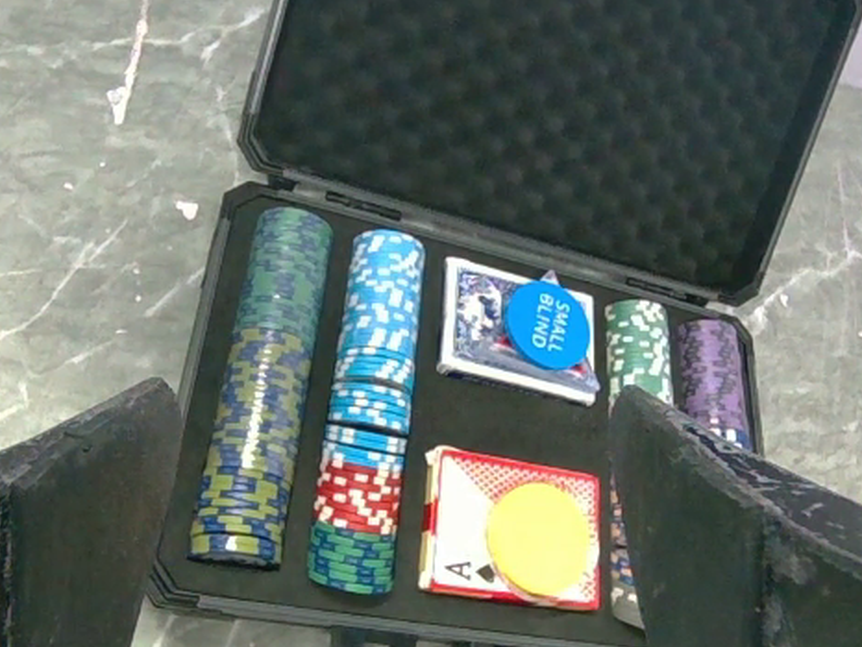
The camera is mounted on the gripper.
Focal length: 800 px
Query: tool tip to the blue disc at (544, 318), distance please
Tell me briefly.
Result: 28.0cm, roughly.
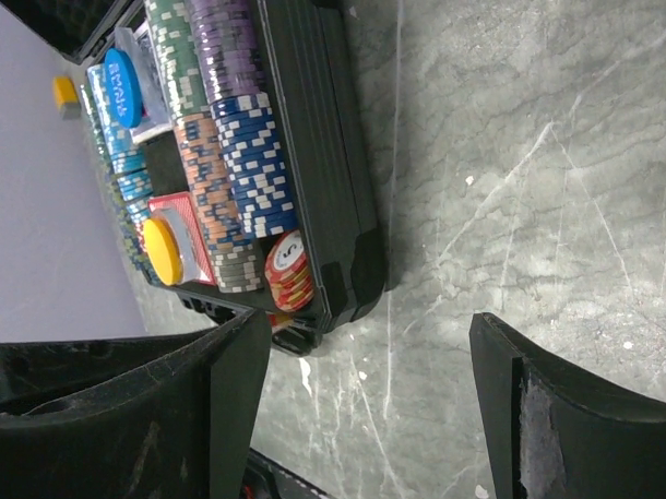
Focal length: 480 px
Query: tool tip to the blue disc at (120, 79), distance please
Tell me briefly.
Result: 26.2cm, roughly.
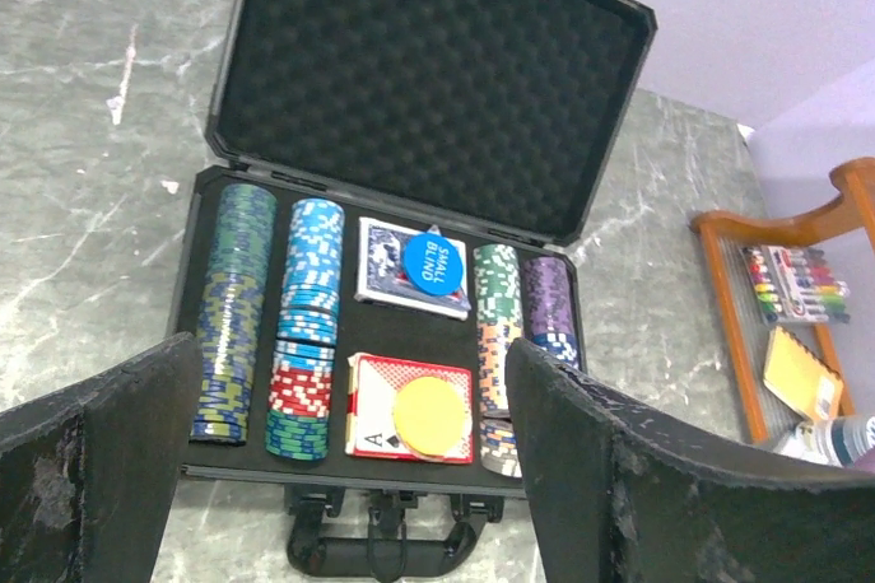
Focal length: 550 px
Query: tool tip to the yellow disc at (429, 410), distance please
Tell me briefly.
Result: 22.6cm, roughly.
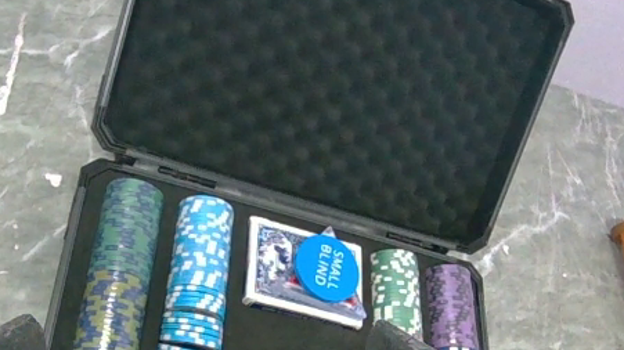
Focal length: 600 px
Query: tool tip to the blue disc at (325, 262), distance please
Tell me briefly.
Result: 27.5cm, roughly.
